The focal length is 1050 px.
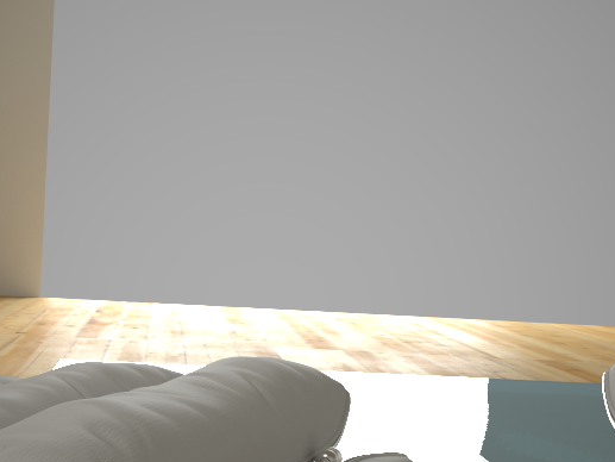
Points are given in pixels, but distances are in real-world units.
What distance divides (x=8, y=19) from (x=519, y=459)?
466 centimetres

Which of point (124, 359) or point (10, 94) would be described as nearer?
point (124, 359)

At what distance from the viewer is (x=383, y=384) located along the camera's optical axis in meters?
3.56

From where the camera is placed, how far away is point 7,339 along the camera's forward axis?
4.10 m

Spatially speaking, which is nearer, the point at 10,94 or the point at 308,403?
the point at 308,403

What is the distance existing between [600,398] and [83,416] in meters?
3.15

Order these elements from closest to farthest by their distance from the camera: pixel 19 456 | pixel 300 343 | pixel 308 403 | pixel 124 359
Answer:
pixel 19 456 → pixel 308 403 → pixel 124 359 → pixel 300 343

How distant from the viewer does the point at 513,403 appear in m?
3.33

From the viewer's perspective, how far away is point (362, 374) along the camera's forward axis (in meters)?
3.76

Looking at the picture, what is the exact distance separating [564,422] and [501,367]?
1.20 m

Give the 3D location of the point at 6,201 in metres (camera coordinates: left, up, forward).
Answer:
(1.78, 0.17, 6.17)

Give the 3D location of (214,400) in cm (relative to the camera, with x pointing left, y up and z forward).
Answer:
(7, -13, 78)

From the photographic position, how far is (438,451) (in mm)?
2505

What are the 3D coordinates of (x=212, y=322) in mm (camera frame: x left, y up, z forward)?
(486, -465, 5353)

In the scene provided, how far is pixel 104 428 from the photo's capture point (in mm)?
631

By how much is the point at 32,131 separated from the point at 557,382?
11.9ft

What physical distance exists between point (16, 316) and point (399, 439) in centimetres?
292

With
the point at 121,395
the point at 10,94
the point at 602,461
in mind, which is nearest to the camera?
the point at 121,395

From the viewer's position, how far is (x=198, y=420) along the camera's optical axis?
2.39 feet

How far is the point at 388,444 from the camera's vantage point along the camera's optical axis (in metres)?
2.55

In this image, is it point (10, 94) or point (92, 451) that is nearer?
point (92, 451)

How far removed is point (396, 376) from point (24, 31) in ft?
11.7

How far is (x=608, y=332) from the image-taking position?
6195 mm
